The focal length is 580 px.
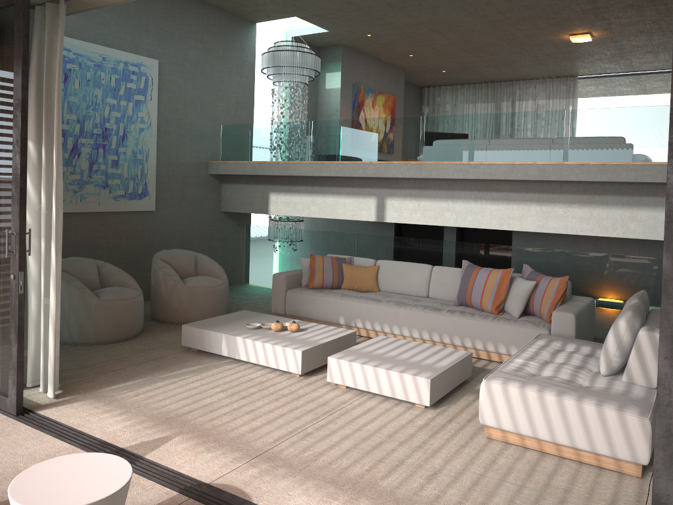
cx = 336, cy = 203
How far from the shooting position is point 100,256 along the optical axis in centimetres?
730

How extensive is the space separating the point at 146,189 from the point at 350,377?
4.46 meters

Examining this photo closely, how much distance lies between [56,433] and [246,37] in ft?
23.1

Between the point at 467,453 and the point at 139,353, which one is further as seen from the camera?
the point at 139,353

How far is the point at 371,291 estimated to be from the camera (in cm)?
697

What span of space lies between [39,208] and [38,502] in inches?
105

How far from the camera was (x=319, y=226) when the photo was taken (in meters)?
10.1

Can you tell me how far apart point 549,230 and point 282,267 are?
166 inches

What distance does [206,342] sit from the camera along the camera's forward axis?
5461mm

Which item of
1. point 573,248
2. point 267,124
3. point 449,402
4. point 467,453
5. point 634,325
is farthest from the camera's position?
point 267,124

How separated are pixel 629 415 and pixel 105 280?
5151 millimetres

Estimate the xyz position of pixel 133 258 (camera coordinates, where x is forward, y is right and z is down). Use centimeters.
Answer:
(773, -270, 72)

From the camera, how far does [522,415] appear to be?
3656mm

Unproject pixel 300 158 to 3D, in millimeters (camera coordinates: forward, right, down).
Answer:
(8132, -502, -629)

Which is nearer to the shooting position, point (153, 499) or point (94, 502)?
point (94, 502)

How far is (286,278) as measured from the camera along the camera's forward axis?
22.6 ft

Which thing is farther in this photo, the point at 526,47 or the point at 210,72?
the point at 526,47

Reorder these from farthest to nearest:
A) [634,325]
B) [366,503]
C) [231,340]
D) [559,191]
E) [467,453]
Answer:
[559,191], [231,340], [634,325], [467,453], [366,503]

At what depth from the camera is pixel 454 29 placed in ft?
31.4

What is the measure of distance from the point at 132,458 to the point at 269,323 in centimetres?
234

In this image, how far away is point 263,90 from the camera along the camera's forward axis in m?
10.0

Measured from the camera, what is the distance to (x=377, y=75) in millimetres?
12057

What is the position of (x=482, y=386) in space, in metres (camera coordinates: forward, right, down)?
(3.80, 0.96, 1.20)
